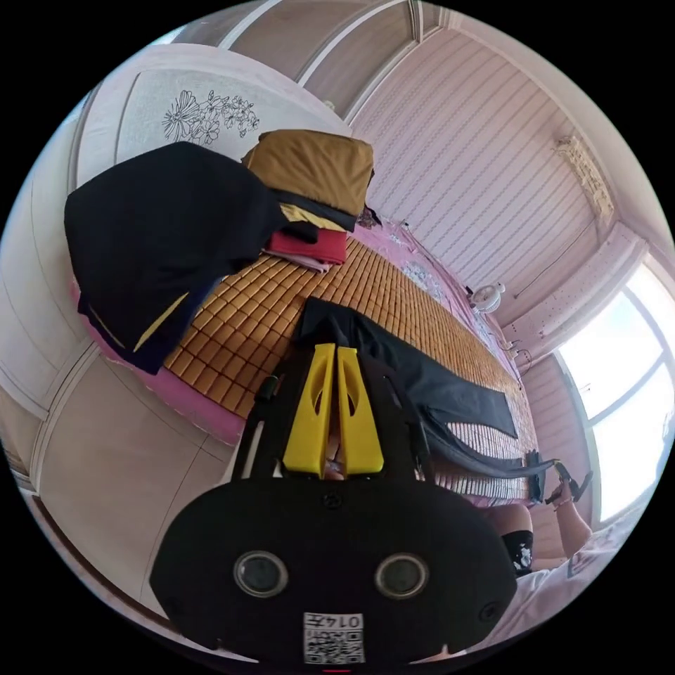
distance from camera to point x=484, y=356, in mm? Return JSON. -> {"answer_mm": 1054}
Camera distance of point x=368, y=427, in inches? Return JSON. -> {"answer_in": 2.9}
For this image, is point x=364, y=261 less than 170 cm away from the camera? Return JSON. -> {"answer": true}
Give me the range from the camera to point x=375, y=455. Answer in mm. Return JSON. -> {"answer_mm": 63}
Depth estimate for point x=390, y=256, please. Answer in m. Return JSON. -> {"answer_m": 1.084}
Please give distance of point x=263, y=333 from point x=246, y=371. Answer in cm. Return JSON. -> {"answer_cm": 9.4}
